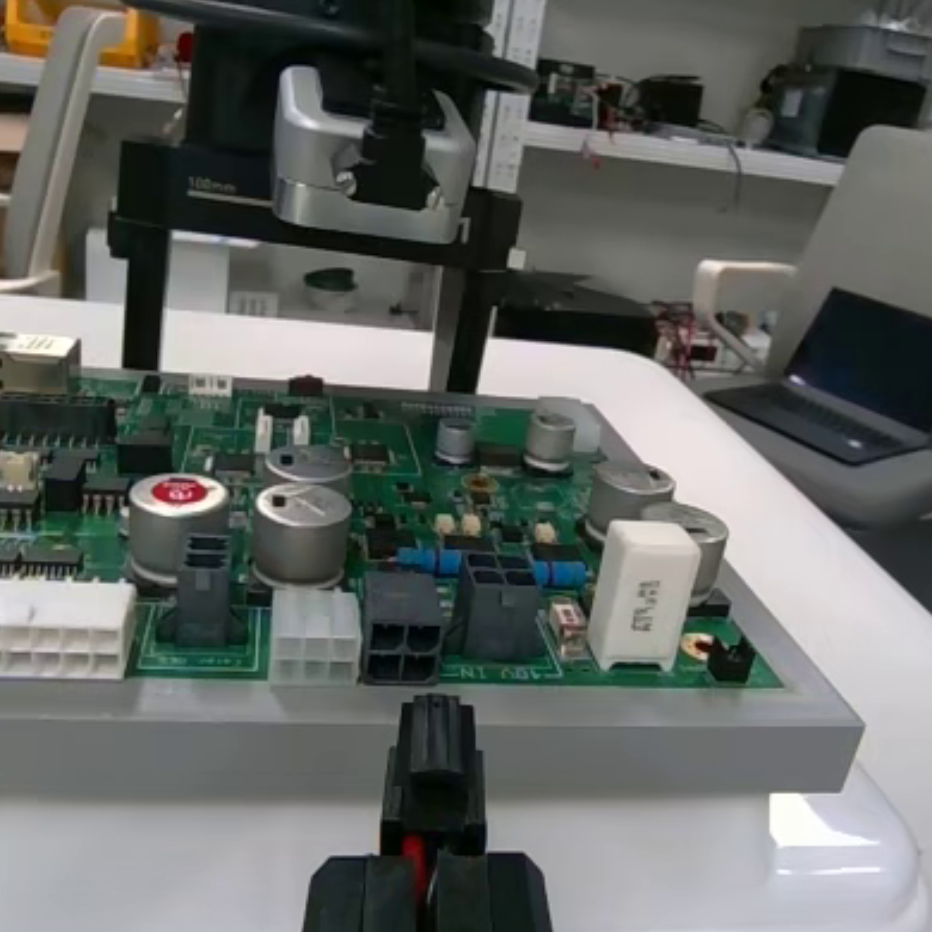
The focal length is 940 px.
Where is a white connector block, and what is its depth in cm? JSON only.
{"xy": [41, 632], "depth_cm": 14.5}
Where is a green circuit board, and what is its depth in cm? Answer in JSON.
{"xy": [397, 481], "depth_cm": 23.5}
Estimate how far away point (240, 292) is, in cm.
276.0
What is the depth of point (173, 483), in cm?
18.0
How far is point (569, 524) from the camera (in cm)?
22.4
